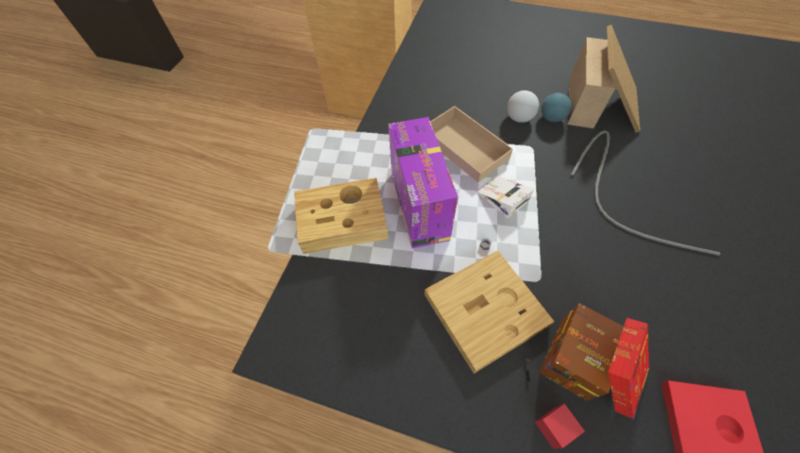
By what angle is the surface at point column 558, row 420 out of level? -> 0°
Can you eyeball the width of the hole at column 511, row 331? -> 0.02 m
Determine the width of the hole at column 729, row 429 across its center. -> 0.03 m
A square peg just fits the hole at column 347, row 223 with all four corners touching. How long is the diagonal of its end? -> 0.02 m
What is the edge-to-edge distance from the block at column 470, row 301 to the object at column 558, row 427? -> 0.08 m
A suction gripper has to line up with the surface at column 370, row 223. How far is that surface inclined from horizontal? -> 1°
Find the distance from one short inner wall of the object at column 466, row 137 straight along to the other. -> 0.14 m
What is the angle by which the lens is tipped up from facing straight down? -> 32°
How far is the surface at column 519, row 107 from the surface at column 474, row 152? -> 0.12 m
